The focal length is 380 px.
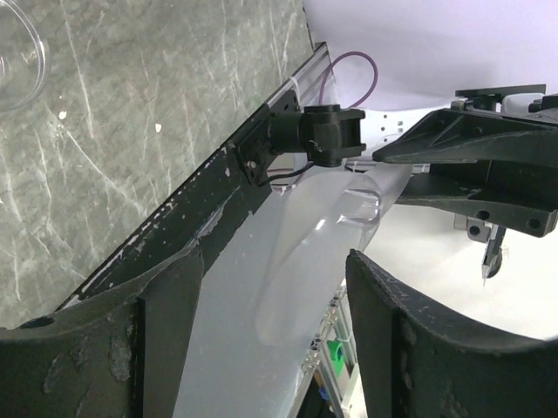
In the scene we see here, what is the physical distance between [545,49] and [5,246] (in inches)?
31.08

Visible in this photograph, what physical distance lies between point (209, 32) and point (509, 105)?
0.428 m

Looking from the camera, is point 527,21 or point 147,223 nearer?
point 147,223

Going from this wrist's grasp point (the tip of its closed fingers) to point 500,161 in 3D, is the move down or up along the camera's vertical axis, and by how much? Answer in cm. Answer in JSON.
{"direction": "up", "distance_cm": 5.3}

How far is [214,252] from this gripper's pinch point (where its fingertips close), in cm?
37.6

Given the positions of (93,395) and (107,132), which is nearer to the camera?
(93,395)

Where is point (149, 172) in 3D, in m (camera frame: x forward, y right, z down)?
(0.418, -0.142, -0.040)

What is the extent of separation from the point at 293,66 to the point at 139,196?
15.78 inches

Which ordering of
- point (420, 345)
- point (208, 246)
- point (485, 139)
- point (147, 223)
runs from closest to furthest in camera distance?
point (420, 345), point (485, 139), point (147, 223), point (208, 246)

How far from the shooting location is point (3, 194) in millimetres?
297

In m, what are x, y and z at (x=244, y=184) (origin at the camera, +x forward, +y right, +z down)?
(0.563, -0.051, -0.037)

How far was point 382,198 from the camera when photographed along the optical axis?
0.227 m

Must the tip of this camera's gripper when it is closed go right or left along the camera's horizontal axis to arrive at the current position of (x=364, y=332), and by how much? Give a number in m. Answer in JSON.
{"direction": "right", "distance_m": 0.028}

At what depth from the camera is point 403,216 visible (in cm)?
125.1

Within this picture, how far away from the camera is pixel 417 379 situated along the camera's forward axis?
2.65 inches

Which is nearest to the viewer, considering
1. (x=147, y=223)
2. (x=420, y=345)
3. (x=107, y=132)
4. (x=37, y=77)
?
(x=420, y=345)

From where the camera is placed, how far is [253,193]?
585 mm

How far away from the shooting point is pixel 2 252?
29.9cm

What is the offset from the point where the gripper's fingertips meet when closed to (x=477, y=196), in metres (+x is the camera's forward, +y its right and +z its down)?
(0.121, 0.147, -0.028)

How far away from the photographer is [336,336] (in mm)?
907

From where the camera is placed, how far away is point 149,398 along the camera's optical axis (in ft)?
0.309

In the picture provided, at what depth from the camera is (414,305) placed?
0.089m

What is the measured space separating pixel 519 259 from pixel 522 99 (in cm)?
80.2

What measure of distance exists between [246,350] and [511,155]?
0.485 metres

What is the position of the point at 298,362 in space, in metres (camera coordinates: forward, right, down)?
(0.766, 0.041, 0.315)

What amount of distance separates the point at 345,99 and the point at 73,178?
64.2 centimetres

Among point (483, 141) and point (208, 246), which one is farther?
point (208, 246)
